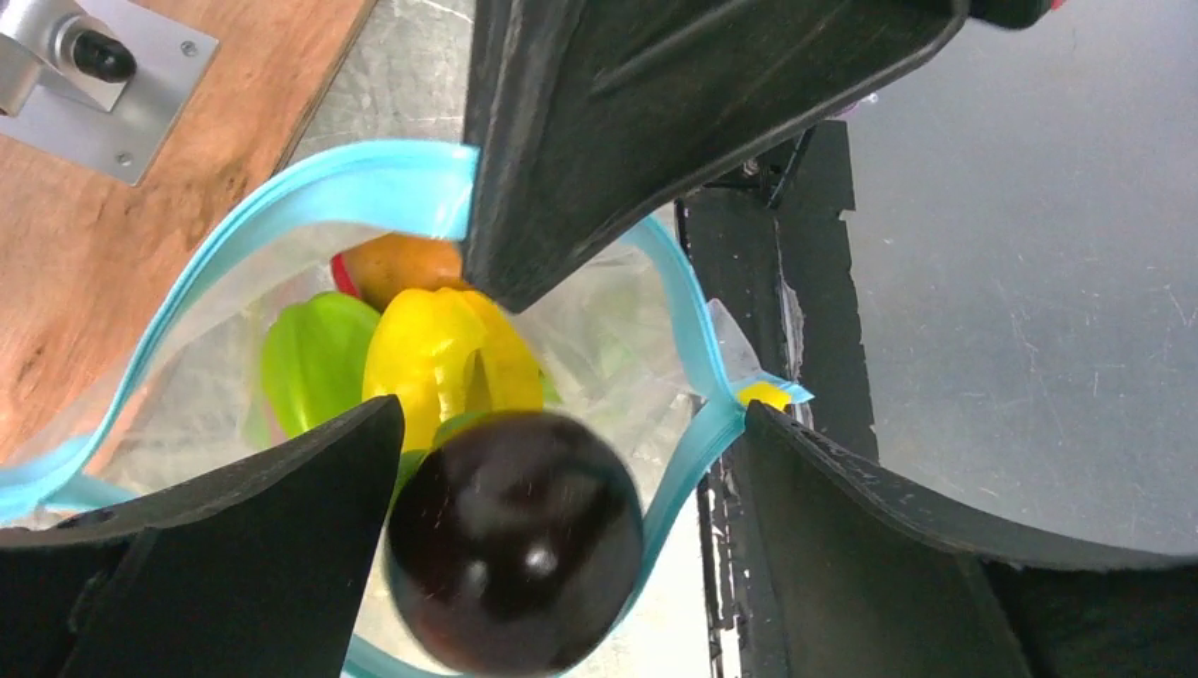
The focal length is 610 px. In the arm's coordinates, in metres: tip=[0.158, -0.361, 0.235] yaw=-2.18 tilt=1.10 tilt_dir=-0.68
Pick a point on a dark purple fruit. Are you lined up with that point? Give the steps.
Dark purple fruit: pixel (513, 528)
Spot straight below the gripper: (572, 414)
Gap right in the picture ≈ -0.013 m
Gap up in the picture ≈ -0.025 m
Picture right, in the arm's axes = (cos(yaw), sin(yaw)) = (cos(-2.18), sin(-2.18)) = (-0.572, -0.820)
Picture up, in the arm's axes = (-sin(yaw), cos(yaw)) = (0.820, -0.572)
Move = gap right * picture right + gap up * picture up = -0.013 * (-0.572, -0.820) + (-0.025) * (0.820, -0.572) = (-0.013, 0.025) m
Goal = tip + move = (0.158, -0.361) + (-0.013, 0.025) = (0.145, -0.336) m
Distance to move = sqrt((-0.013)^2 + 0.025^2) = 0.028 m
Lined up (within 0.02 m)? 0.028 >= 0.02, so no
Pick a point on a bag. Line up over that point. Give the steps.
Bag: pixel (642, 352)
Spot straight below the gripper: (572, 414)
Gap right in the picture ≈ 0.064 m
Gap up in the picture ≈ 0.059 m
Picture right, in the arm's axes = (cos(yaw), sin(yaw)) = (cos(-2.18), sin(-2.18)) = (-0.572, -0.820)
Picture up, in the arm's axes = (-sin(yaw), cos(yaw)) = (0.820, -0.572)
Move = gap right * picture right + gap up * picture up = 0.064 * (-0.572, -0.820) + 0.059 * (0.820, -0.572) = (0.012, -0.086) m
Goal = tip + move = (0.158, -0.361) + (0.012, -0.086) = (0.170, -0.447) m
Distance to move = sqrt(0.012^2 + (-0.086)^2) = 0.087 m
Lined up before moving (within 0.02 m)? 0.087 >= 0.02, so no
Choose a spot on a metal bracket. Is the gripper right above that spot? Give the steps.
Metal bracket: pixel (93, 120)
Spot straight below the gripper: (572, 414)
Gap right in the picture ≈ -0.252 m
Gap up in the picture ≈ 0.172 m
Picture right, in the arm's axes = (cos(yaw), sin(yaw)) = (cos(-2.18), sin(-2.18)) = (-0.572, -0.820)
Picture up, in the arm's axes = (-sin(yaw), cos(yaw)) = (0.820, -0.572)
Move = gap right * picture right + gap up * picture up = -0.252 * (-0.572, -0.820) + 0.172 * (0.820, -0.572) = (0.285, 0.108) m
Goal = tip + move = (0.158, -0.361) + (0.285, 0.108) = (0.443, -0.253) m
Distance to move = sqrt(0.285^2 + 0.108^2) = 0.305 m
Lined up (within 0.02 m)? 0.305 >= 0.02, so no
